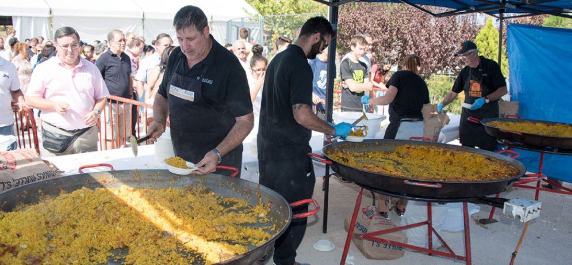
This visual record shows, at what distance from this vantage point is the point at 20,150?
2.81 metres

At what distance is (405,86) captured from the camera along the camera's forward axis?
4.64m

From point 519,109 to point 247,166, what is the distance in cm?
493

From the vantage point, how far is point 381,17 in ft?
53.2

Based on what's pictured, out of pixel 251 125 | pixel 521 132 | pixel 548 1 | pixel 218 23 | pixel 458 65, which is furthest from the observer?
pixel 218 23

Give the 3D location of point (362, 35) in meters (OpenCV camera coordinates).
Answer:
(1.18, -1.51, 6.36)

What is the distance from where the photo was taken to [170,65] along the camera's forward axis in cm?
274

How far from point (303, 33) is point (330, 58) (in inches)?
69.9

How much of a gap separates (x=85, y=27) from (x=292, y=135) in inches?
684

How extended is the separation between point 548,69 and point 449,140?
5.91 feet

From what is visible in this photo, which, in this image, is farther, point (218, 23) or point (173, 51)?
point (218, 23)

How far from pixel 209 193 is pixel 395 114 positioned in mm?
3220

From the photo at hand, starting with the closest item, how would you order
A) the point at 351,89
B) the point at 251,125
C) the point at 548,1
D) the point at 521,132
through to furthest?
the point at 251,125 < the point at 521,132 < the point at 548,1 < the point at 351,89

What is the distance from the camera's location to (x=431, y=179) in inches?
95.3

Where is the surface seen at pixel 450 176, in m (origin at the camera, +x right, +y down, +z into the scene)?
(1.07, 0.28, 2.65)

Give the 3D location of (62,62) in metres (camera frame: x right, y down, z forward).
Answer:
(-2.09, -0.66, 3.83)

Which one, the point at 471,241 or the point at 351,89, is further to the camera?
the point at 351,89

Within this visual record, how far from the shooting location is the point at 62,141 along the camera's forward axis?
13.2ft

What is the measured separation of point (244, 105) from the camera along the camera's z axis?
2.50 m

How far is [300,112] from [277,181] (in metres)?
0.59

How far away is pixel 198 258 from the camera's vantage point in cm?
143

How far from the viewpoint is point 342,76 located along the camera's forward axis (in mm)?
6430

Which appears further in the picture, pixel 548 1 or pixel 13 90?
pixel 548 1
